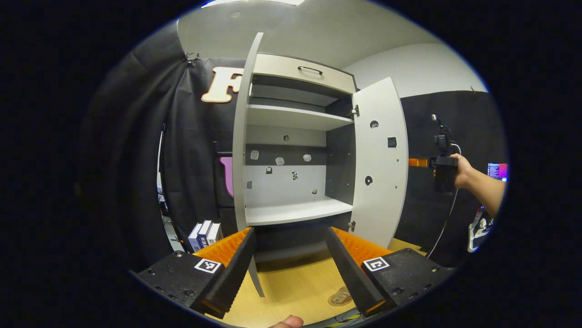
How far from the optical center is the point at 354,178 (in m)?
0.594

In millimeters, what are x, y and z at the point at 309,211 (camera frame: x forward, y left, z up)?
(567, -79, -208)

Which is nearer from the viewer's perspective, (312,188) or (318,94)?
(318,94)

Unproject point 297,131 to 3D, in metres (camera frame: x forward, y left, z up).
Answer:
(0.765, -0.038, 0.211)

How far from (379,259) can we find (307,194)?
2.417ft

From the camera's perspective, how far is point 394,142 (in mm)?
391

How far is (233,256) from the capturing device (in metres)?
0.087

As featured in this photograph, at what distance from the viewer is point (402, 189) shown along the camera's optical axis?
1.165ft

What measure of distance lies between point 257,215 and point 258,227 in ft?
0.843

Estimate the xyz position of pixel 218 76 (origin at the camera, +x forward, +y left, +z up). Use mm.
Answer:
(625, 428, 605)

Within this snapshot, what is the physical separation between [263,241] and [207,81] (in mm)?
1022

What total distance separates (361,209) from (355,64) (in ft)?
8.780

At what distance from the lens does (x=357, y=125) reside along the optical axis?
565 mm

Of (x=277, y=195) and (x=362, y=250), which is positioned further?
(x=277, y=195)

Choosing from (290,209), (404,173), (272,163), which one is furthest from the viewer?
(272,163)

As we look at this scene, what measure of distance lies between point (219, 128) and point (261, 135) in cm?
23.6

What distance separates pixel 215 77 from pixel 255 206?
33.36 inches

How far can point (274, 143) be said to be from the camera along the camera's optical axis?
725 mm

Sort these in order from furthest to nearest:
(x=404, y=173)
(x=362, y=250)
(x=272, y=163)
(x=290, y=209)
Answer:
1. (x=272, y=163)
2. (x=290, y=209)
3. (x=404, y=173)
4. (x=362, y=250)

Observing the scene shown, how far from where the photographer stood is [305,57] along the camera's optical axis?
163.8cm

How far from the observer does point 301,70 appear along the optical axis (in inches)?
18.57

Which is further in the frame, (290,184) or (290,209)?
(290,184)

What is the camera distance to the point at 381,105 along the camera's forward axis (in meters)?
0.428
